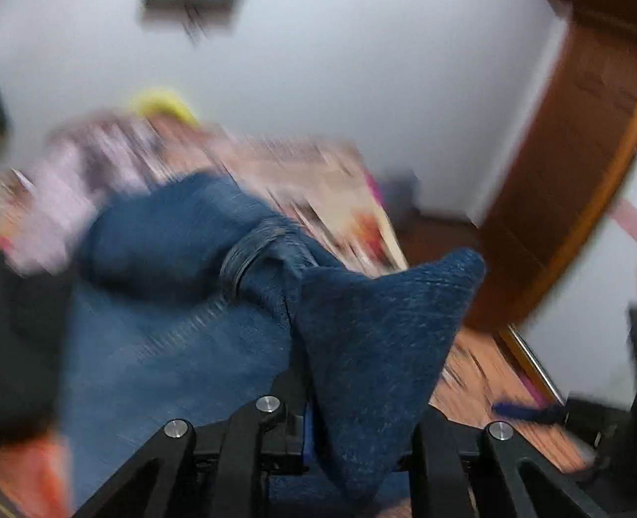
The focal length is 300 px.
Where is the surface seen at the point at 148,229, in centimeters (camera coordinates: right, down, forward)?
(-10.5, -1.9, 16.4)

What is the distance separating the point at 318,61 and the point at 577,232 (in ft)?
4.264

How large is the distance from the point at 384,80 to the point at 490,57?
29.17 inches

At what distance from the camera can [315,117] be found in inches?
52.69

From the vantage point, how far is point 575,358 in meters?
0.839

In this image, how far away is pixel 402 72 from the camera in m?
1.270

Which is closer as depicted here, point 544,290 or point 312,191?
point 312,191

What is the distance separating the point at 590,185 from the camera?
3.919 feet

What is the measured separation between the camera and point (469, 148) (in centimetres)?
170.0

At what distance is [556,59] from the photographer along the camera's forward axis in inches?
48.05

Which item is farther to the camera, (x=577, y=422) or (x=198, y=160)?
(x=198, y=160)

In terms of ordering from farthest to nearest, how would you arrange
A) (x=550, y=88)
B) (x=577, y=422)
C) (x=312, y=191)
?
1. (x=550, y=88)
2. (x=312, y=191)
3. (x=577, y=422)

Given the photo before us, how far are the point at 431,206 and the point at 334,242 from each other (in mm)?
1620

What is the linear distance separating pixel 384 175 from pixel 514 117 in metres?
1.091

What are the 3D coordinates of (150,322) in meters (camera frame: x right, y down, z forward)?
(-0.108, 0.039, 0.169)

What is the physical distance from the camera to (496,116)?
157.3 cm

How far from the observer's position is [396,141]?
60.81 inches
